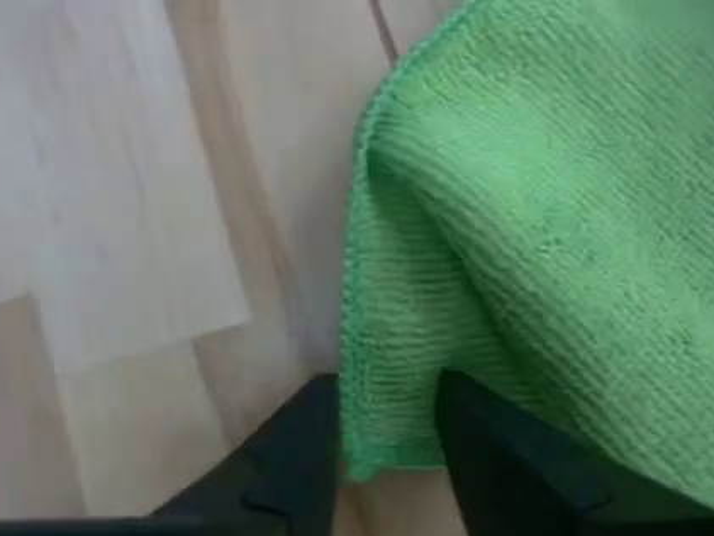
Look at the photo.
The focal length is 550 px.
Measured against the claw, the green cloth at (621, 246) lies right.
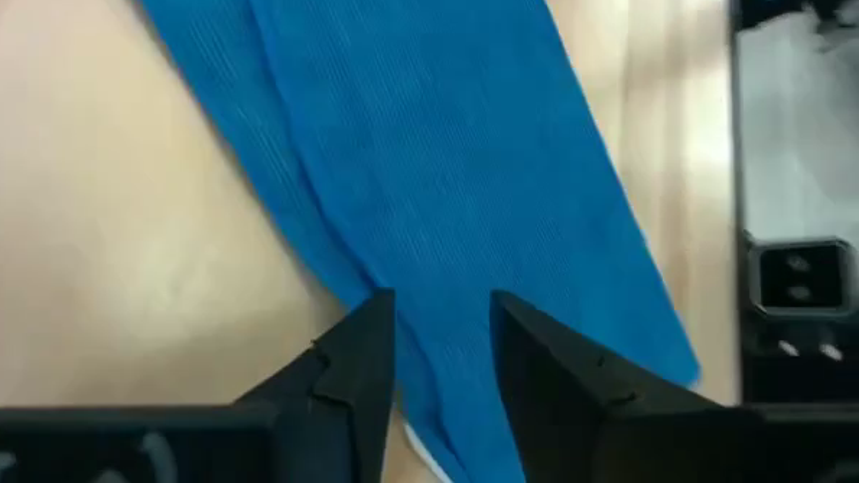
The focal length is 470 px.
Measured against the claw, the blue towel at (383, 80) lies left.
